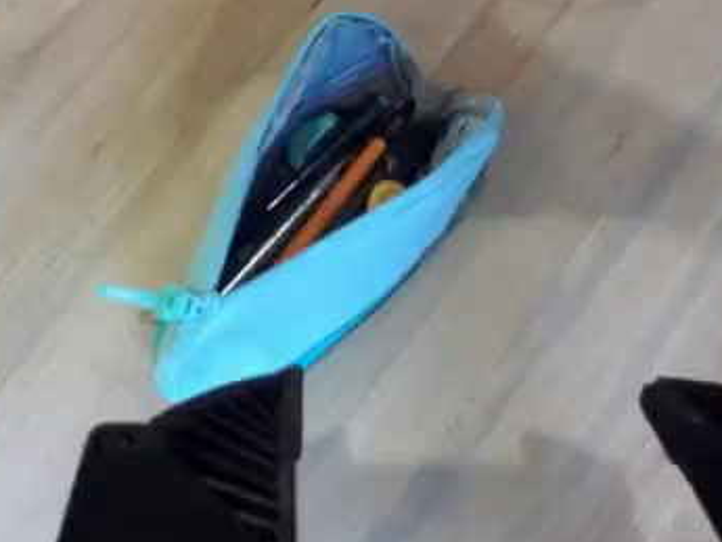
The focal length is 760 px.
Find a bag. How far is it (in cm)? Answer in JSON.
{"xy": [235, 335], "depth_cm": 38.4}
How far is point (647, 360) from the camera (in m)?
0.43
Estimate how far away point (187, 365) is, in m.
0.39
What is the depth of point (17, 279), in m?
0.48
